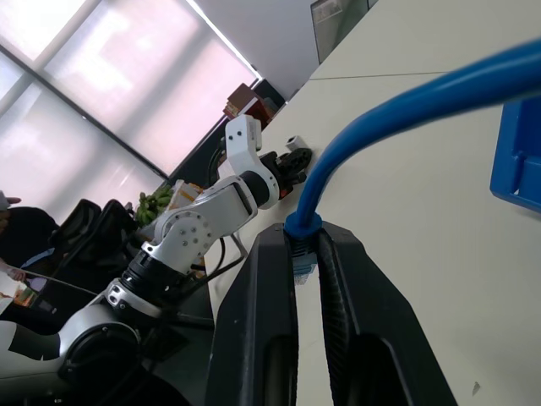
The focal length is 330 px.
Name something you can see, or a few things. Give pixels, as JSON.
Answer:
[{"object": "cable", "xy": [406, 105]}]

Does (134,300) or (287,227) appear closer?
(287,227)

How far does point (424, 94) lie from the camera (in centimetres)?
5.3

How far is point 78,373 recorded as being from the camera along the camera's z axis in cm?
29.3

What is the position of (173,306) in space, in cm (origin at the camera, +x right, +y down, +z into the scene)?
(-9.9, 11.1, 35.5)

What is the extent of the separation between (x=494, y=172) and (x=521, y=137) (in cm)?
2.8

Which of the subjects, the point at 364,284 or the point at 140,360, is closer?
the point at 364,284

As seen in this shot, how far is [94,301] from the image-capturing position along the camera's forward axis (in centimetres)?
35.0

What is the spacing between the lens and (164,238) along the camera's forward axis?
339mm

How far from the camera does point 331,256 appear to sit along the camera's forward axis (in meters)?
0.076

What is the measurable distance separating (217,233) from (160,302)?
0.092 m

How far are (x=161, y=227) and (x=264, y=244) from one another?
28.1cm

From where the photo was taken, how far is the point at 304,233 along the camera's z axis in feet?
0.294

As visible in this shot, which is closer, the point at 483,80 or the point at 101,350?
the point at 483,80

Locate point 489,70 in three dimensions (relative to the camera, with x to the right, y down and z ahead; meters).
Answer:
(0.030, -0.018, 0.044)

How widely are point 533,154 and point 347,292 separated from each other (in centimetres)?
18.6

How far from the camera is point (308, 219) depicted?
0.087 meters

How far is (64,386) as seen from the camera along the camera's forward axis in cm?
29.0
